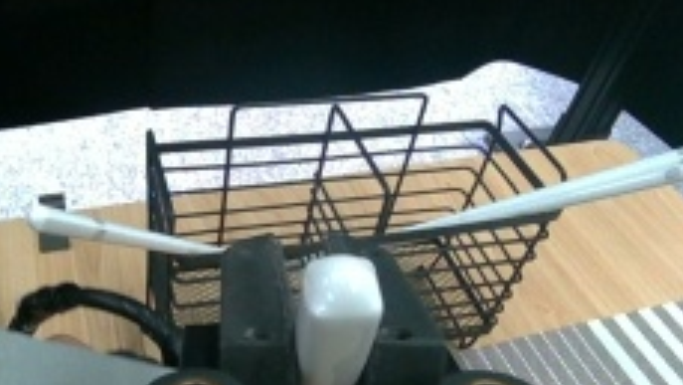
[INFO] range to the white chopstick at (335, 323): 75 mm.
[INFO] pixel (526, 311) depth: 467 mm.
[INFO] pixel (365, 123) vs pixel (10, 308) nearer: Pixel (10, 308).
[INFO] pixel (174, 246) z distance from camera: 262 mm.
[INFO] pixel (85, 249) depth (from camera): 432 mm.
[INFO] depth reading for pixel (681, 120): 1502 mm.
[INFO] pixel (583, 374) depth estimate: 433 mm.
